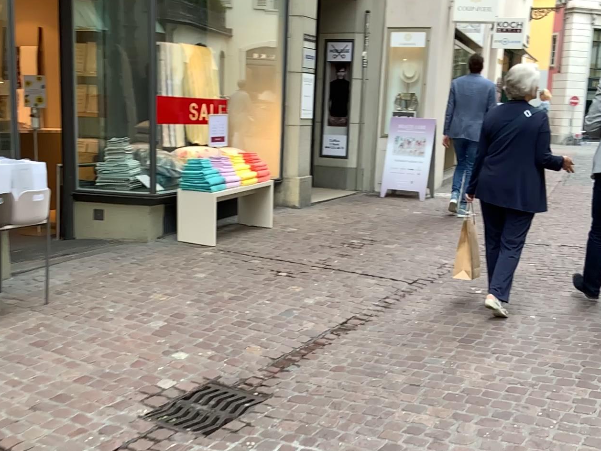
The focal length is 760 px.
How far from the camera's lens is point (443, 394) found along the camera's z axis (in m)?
3.66

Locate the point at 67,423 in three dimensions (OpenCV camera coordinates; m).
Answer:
(-1.06, 0.90, 3.40)

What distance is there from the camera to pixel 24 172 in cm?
475

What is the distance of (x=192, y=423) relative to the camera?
11.2 feet

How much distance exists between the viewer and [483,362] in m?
4.09

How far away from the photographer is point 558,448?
3.05 m

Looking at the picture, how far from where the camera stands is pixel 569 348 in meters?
4.29

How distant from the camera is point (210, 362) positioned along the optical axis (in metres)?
4.16

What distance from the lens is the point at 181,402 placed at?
12.0ft

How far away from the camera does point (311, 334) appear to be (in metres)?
4.64
